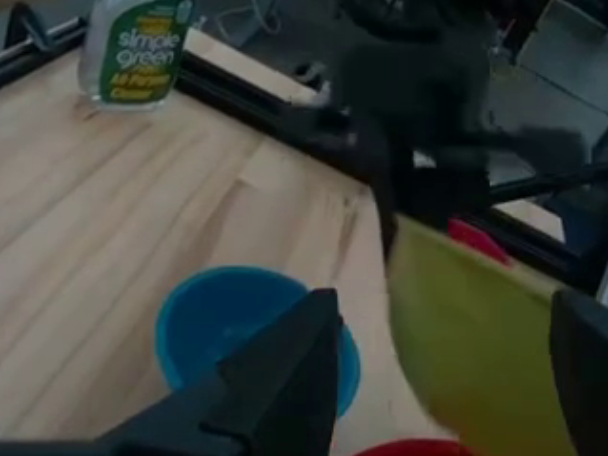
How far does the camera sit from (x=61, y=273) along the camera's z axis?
53.8 cm

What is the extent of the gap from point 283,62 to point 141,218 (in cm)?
247.3

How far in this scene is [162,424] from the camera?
0.065m

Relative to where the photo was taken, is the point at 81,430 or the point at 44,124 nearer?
the point at 81,430

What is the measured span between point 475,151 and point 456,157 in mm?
11

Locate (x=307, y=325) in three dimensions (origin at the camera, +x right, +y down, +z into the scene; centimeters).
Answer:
(0.1, 1.4, 9.1)

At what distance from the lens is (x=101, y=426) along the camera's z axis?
1.482 feet

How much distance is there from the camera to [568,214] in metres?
0.902

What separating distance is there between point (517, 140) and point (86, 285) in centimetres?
37.4

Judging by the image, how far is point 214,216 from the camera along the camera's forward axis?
0.662 metres

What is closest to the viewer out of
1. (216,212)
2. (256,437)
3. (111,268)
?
(256,437)

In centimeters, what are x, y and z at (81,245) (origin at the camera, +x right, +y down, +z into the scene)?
(-18.9, 1.4, 56.8)

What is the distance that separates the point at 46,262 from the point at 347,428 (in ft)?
0.925

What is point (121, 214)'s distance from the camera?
0.614m

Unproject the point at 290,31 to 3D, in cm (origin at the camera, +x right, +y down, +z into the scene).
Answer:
(-6.1, -103.2, 327.2)

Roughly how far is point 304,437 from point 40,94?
0.701 meters

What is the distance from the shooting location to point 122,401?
18.58 inches

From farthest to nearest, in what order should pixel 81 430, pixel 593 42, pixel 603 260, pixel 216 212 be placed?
pixel 593 42
pixel 603 260
pixel 216 212
pixel 81 430

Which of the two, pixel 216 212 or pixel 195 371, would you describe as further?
pixel 216 212

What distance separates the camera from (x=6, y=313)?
0.491 meters

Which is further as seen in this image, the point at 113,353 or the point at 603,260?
the point at 603,260

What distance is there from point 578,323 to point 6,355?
1.502 feet

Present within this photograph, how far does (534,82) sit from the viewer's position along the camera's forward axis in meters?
4.114
